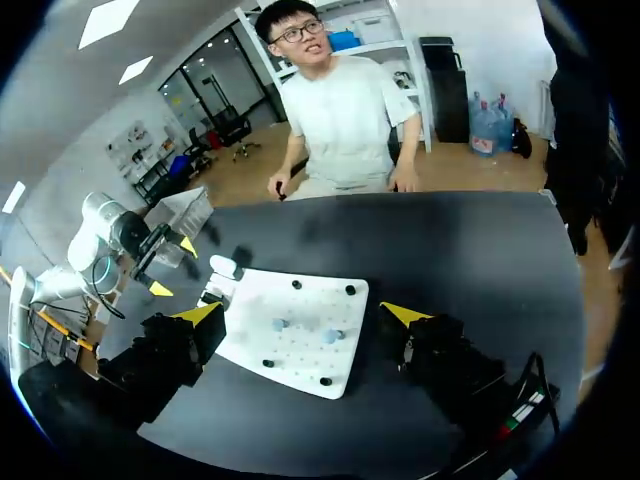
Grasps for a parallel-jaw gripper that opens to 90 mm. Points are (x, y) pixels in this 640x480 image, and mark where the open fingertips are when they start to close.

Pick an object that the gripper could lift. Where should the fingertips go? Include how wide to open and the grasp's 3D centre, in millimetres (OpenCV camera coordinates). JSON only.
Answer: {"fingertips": [[267, 327], [297, 321]], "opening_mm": 47, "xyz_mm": [-37, 125, 269]}

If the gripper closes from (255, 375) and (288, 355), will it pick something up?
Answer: Yes

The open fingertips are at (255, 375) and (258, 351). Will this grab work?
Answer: No

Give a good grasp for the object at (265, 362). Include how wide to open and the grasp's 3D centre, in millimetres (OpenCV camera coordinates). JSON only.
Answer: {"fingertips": [[269, 375], [271, 353]], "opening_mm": 32, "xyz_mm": [-50, 171, 234]}

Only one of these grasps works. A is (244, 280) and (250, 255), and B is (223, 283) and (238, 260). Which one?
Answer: B

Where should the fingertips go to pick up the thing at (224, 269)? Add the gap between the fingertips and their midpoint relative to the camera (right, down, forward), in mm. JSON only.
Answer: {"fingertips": [[220, 286], [235, 256]], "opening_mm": 65, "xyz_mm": [-149, 70, 369]}

